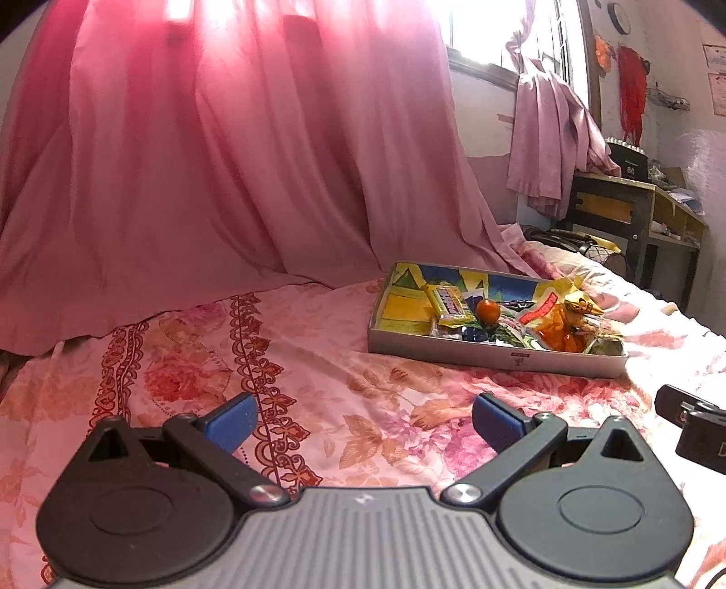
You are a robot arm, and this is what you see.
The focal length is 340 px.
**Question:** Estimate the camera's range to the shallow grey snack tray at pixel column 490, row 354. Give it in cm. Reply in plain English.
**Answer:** The shallow grey snack tray at pixel column 490, row 354 lies at roughly 37.7cm from the camera.

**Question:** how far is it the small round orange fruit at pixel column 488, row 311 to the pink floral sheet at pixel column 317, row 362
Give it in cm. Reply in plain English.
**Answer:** Measured in 3D, the distance from the small round orange fruit at pixel column 488, row 311 to the pink floral sheet at pixel column 317, row 362 is 23.4cm.

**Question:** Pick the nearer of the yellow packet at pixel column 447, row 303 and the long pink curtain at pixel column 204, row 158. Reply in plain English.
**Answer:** When the yellow packet at pixel column 447, row 303 and the long pink curtain at pixel column 204, row 158 are compared by distance to the camera, the closer is the yellow packet.

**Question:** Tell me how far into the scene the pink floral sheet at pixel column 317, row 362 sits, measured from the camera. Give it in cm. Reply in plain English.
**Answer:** Measured from the camera, the pink floral sheet at pixel column 317, row 362 is 37.4cm away.

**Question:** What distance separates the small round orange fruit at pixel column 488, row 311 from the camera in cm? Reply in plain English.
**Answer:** The range from the camera to the small round orange fruit at pixel column 488, row 311 is 43.2cm.

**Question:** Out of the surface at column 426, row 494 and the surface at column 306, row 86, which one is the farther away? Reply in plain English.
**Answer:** Of the surface at column 426, row 494 and the surface at column 306, row 86, the camera is farther from the surface at column 306, row 86.

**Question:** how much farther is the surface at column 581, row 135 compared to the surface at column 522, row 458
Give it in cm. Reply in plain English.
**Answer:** With the surface at column 522, row 458 set to zero depth, the surface at column 581, row 135 sits at 71.2cm.

